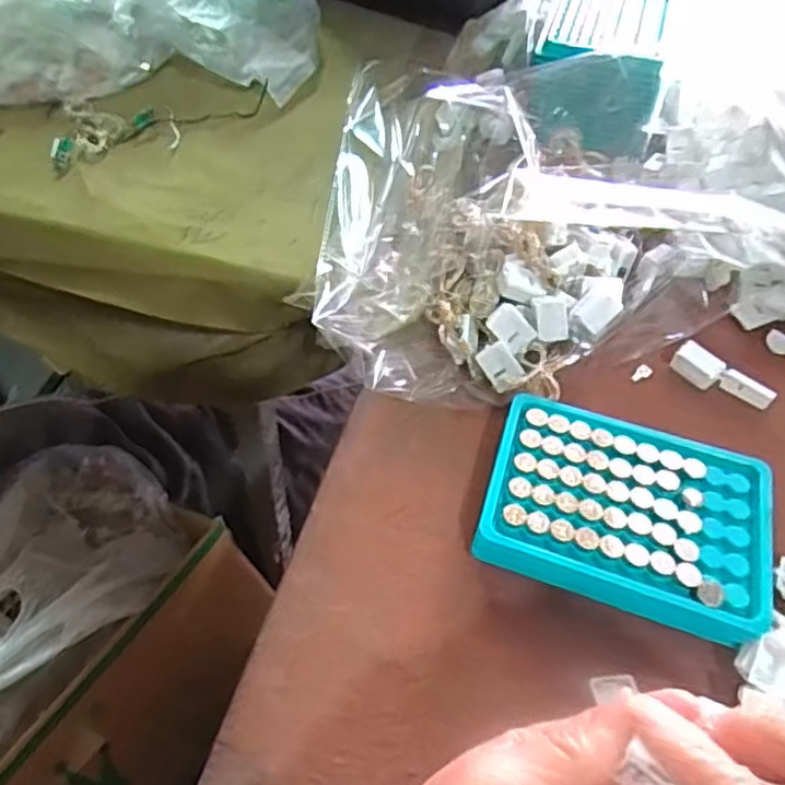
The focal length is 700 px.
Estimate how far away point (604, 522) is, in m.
0.346
